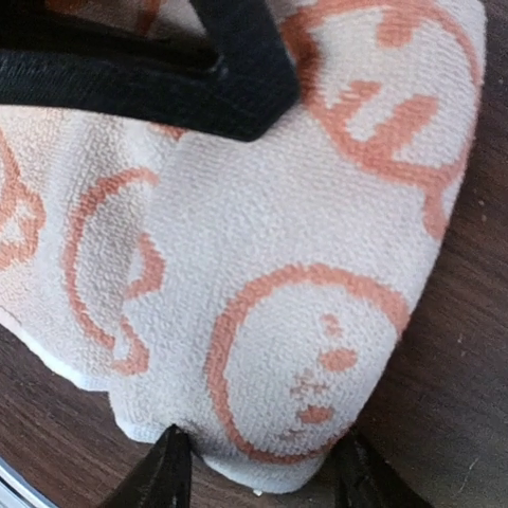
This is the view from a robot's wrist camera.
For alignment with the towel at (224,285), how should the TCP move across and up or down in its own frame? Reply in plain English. Pointing the fingers straight at the towel at (224,285) calls for a shift of 8 mm to the left and 51 mm up.
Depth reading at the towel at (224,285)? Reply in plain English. The towel at (224,285) has a depth from the camera of 75 mm.
